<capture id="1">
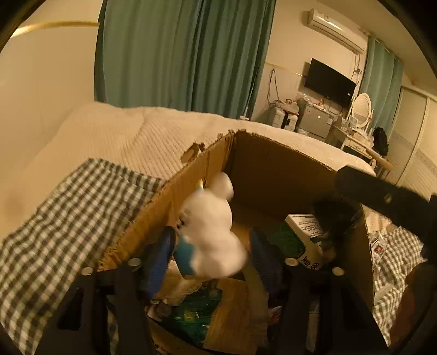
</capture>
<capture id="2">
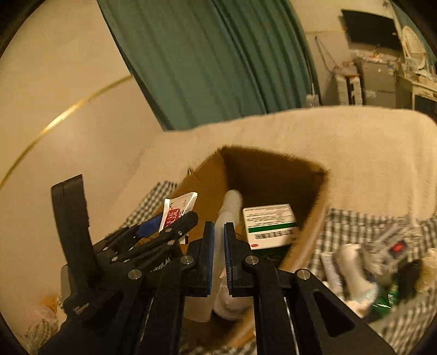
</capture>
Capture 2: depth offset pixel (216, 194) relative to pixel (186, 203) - 0.149m.
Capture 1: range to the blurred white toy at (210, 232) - 0.102m.
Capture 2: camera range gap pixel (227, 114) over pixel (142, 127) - 0.681m.
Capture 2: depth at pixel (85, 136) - 0.622m.
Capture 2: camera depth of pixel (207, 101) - 1.332m.
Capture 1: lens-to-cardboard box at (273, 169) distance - 0.248m.
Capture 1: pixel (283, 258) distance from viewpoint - 0.079m.
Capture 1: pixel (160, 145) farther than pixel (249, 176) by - 0.100m.
